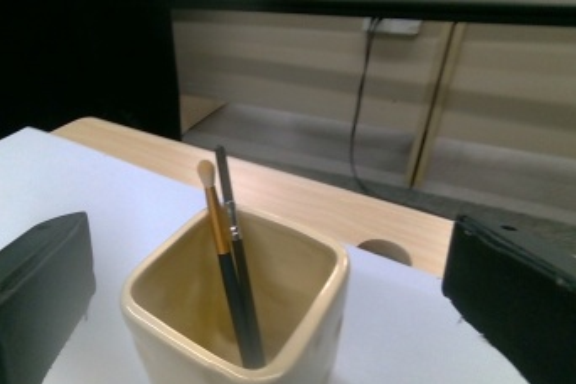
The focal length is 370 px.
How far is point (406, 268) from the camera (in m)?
0.296
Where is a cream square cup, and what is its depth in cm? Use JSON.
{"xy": [174, 307], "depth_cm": 19.6}
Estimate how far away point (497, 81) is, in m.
1.130
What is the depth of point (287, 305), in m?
0.216
